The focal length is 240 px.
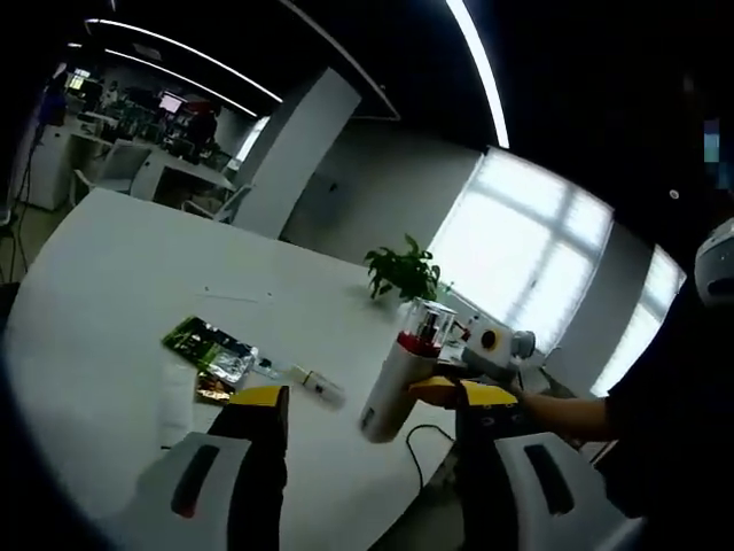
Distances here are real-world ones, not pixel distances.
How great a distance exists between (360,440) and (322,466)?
4.03 inches

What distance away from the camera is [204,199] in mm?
2468

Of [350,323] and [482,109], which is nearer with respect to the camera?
[350,323]

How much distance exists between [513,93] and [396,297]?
236.1 cm

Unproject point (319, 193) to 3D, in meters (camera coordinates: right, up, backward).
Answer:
(-0.856, 1.332, -3.752)

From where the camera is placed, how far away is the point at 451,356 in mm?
1030

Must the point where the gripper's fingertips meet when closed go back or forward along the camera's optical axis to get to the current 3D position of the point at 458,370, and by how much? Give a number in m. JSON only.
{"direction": "forward", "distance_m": 0.155}

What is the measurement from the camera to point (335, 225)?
11.306 ft

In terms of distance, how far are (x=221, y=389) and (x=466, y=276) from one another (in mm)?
2526

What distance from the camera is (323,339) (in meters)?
0.613

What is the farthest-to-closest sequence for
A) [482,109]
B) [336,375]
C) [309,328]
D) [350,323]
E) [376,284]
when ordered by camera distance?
[482,109] → [376,284] → [350,323] → [309,328] → [336,375]

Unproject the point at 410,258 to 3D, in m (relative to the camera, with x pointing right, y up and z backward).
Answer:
(0.179, 0.075, -1.124)

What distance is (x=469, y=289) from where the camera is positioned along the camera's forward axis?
7.990ft

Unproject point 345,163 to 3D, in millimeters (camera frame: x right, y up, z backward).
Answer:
(-416, 1785, -3593)

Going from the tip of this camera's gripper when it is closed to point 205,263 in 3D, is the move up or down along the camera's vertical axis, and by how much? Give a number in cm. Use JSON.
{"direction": "up", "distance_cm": 8.3}

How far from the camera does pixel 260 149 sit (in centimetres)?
251.4

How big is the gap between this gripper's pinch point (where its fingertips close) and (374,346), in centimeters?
64.0

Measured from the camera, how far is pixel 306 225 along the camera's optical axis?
3758 mm

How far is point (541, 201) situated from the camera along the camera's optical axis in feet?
6.916

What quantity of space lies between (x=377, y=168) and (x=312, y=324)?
310.8 cm

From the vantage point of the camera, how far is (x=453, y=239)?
8.576 ft

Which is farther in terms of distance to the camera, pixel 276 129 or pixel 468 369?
pixel 276 129

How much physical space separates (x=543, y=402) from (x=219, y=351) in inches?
20.48

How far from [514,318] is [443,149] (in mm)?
2248

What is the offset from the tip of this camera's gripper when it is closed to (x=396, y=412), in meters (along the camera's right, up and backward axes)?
(0.027, -0.087, -0.090)

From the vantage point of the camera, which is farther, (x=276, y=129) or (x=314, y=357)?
(x=276, y=129)

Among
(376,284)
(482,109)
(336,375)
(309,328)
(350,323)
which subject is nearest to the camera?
(336,375)
